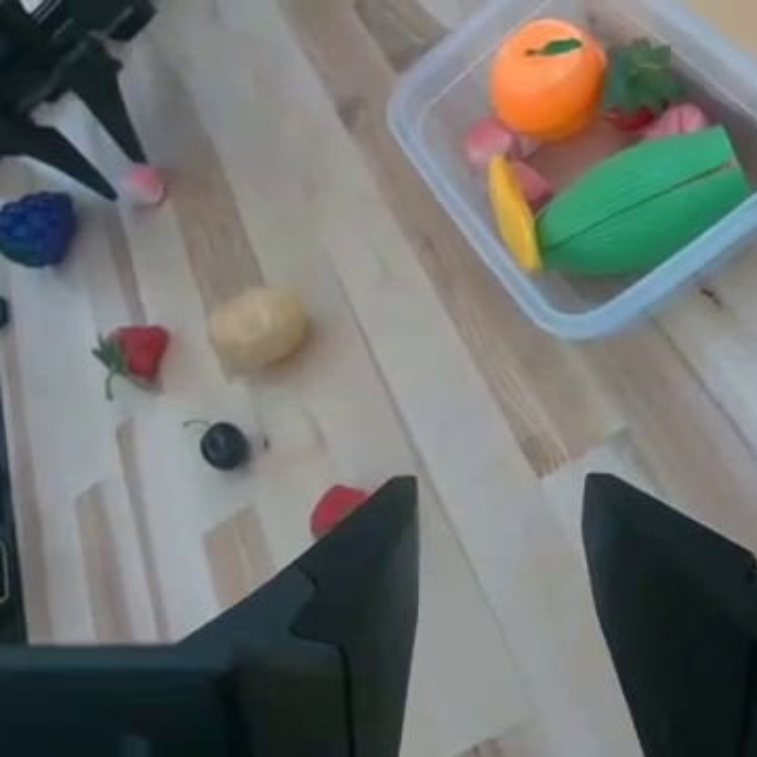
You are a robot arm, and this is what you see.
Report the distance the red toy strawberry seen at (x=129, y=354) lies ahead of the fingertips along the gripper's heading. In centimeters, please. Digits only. 29.2
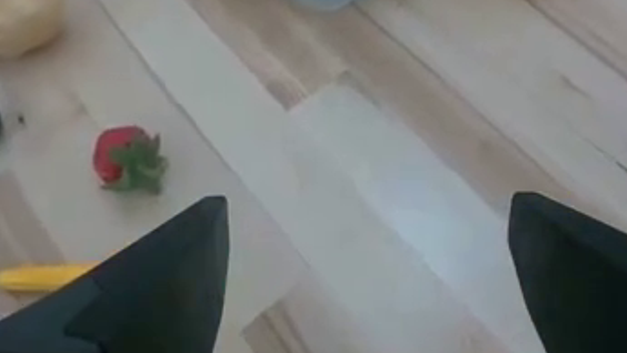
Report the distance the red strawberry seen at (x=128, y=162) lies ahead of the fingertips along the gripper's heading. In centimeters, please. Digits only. 17.2
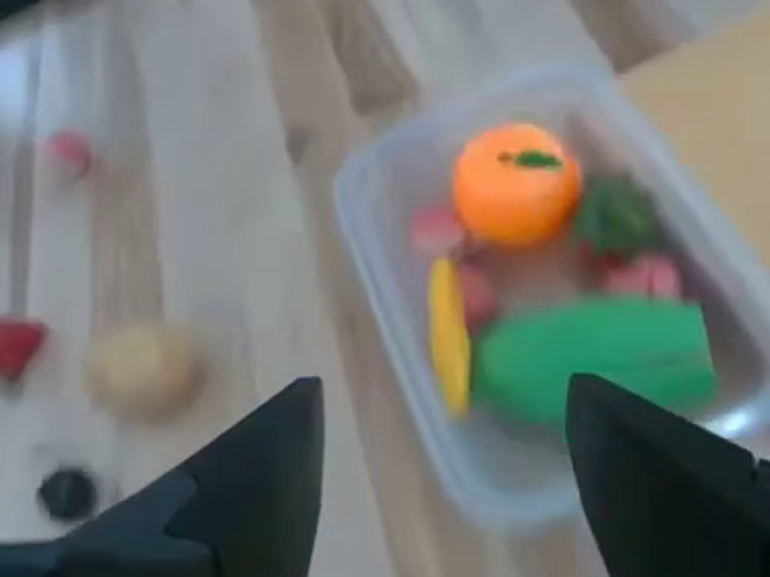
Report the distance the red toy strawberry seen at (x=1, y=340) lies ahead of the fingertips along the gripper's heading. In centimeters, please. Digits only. 22.7
